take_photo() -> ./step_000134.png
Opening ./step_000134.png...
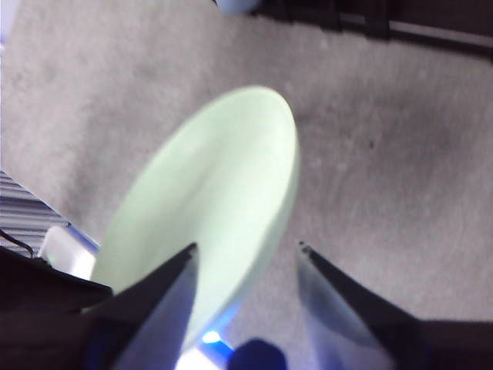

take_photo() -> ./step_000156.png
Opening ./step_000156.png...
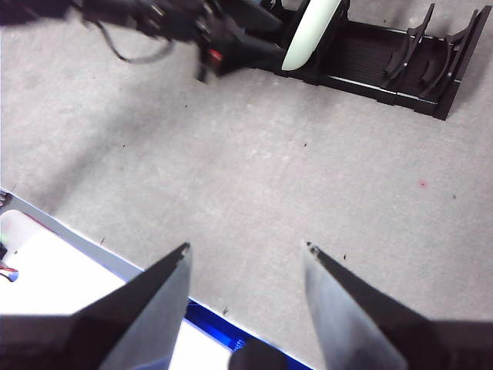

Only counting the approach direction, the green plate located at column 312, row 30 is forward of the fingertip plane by 32.7 cm.
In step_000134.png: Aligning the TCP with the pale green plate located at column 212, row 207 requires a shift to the left.
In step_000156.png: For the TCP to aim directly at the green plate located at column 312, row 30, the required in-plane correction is 6.7 cm right and 9.1 cm up.
